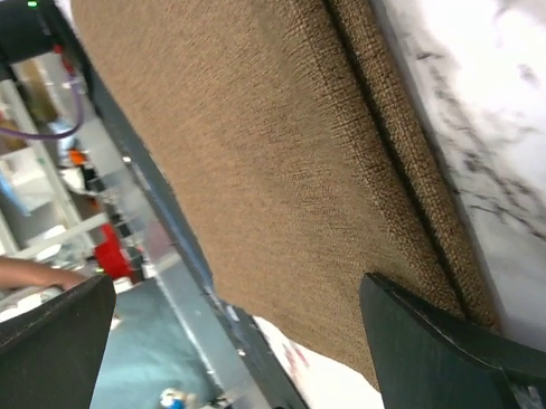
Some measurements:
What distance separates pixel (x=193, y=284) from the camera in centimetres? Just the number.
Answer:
51.8
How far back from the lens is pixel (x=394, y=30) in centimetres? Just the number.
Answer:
9.7
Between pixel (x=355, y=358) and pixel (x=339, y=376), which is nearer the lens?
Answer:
pixel (x=355, y=358)
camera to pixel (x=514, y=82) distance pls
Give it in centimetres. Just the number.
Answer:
8.0
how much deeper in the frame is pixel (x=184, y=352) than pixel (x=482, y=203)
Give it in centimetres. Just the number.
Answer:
94.3
